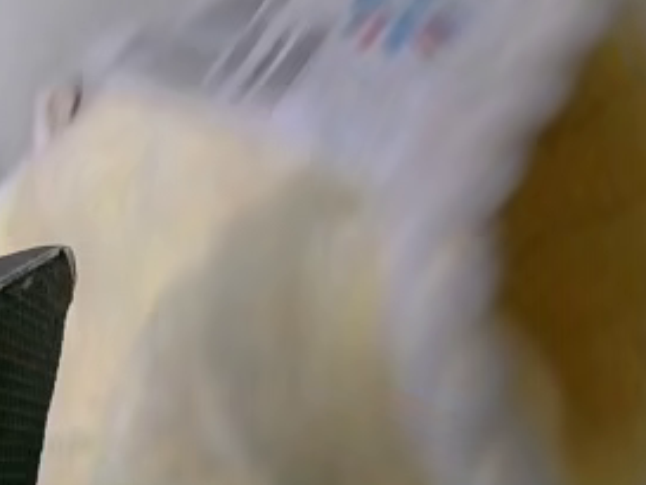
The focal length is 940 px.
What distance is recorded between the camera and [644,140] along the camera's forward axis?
8.4 centimetres

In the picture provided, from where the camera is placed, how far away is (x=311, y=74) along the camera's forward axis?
4.07 inches

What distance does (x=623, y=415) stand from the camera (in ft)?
0.267

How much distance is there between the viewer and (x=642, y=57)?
84mm

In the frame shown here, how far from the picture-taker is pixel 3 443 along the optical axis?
8.2 centimetres

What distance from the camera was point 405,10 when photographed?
95 millimetres

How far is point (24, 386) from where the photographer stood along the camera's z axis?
8.8cm

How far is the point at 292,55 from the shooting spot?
110 mm

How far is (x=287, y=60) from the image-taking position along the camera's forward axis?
0.110 metres
